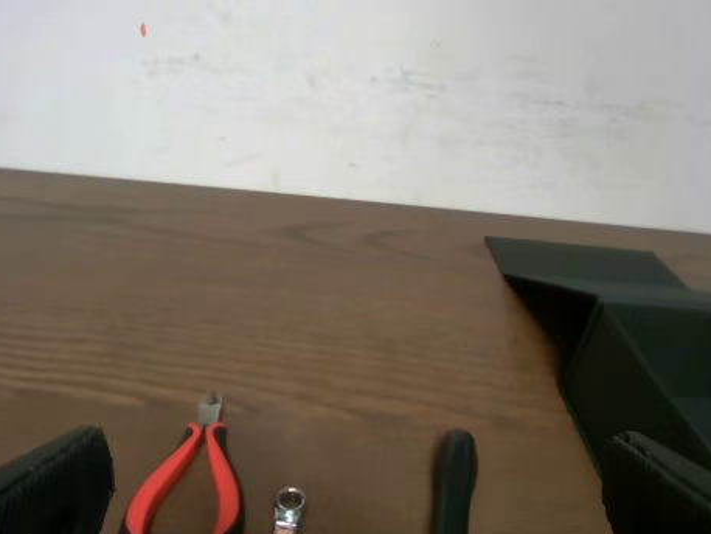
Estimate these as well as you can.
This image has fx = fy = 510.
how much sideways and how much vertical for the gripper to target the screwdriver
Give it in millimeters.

right by 55 mm and down by 144 mm

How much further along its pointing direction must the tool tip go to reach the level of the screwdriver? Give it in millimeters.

135 mm

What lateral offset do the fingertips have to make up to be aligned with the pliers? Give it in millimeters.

left by 86 mm

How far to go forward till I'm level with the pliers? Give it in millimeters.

150 mm

